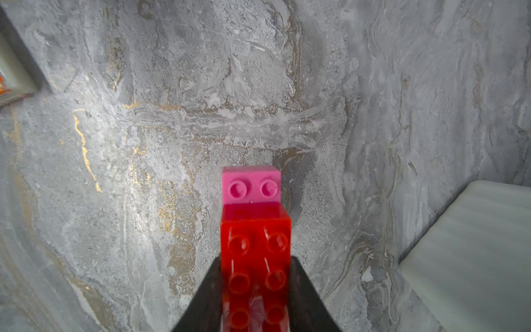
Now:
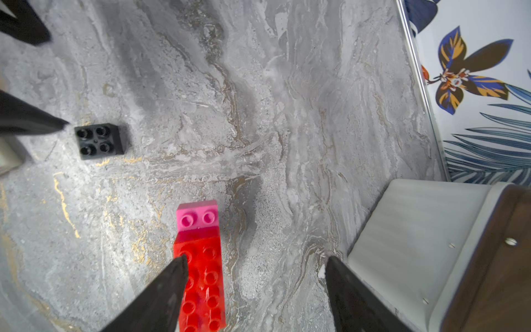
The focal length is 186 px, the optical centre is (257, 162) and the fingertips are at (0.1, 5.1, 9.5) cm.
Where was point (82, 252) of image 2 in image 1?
[103, 209]
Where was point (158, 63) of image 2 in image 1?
out of view
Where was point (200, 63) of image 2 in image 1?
out of view
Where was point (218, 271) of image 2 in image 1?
[285, 270]
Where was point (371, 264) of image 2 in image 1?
[435, 276]
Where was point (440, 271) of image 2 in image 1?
out of view
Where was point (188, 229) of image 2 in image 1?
[238, 202]
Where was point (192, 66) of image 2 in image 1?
out of view
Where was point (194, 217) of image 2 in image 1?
[247, 185]
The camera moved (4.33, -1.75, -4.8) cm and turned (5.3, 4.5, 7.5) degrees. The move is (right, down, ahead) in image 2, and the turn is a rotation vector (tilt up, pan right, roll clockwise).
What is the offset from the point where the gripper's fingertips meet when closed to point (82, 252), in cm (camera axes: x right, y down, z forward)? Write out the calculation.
Same point in image 1: (103, 209)
Lens distortion: small
With the camera's turn undone = (103, 209) rotated by (-5.3, -4.5, -7.5) degrees = (80, 255)
Shift in y = 255 - 252 = 3 px, too small to triangulate
Depth by eye ≈ 20.4 cm
Right of the camera ≈ -19.2 cm
Down from the camera ≈ 9.3 cm
Offset = (right, down, depth) - fingertips = (-19.2, 9.3, 20.4) - (0.1, 5.1, 9.5) = (-19.3, 4.2, 10.9) cm
Would the fingertips close on that exact spot? no
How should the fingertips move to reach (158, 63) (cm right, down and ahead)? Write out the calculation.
Same point in image 1: out of view, so can't triangulate
Depth by eye ≈ 21.8 cm
Right of the camera ≈ -11.6 cm
Down from the camera ≈ -10.8 cm
Offset = (right, down, depth) - fingertips = (-11.6, -10.8, 21.8) - (0.1, 5.1, 9.5) = (-11.7, -15.9, 12.3) cm
Would the fingertips close on that exact spot? no
